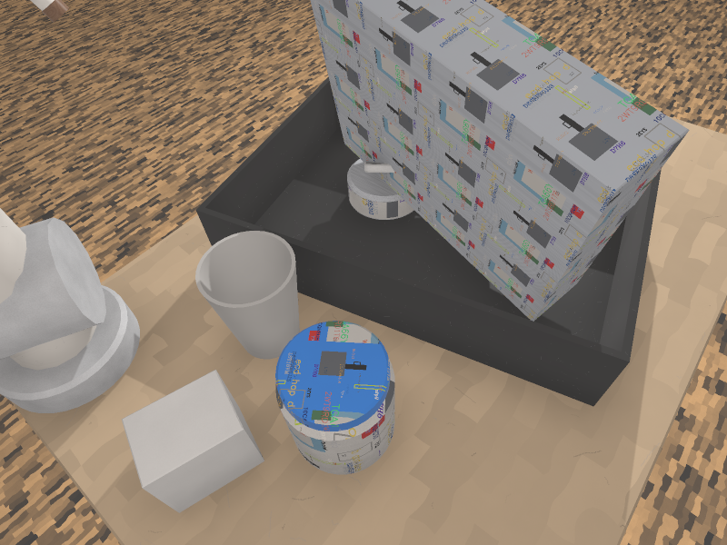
**Question:** Which has the lower depth value, the cup at (252, 280) or the jar at (337, 396)? Tell me briefly.
**Answer:** The jar is closest.

**Question:** Estimate how far from the lens the box at (492, 135) is. Report lengths in cm. Tell me briefly.
**Answer:** That's 29.1 cm.

**Question:** Does pixel (263, 15) or pixel (368, 450) sit farther from the camera? Tell me briefly.
**Answer:** Pixel (263, 15), it's more distant.

**Question:** How far would I have to move to get from the jar at (337, 396) to the block at (191, 442) in a straight line? Report lengths in cm. Tell me briefly.
**Answer:** I get 10.4 cm.

**Question:** Compute the depth of the block at (191, 442) in camera coordinates. Report lengths in cm. Tell me briefly.
**Answer:** Estimated at 31.2 cm.

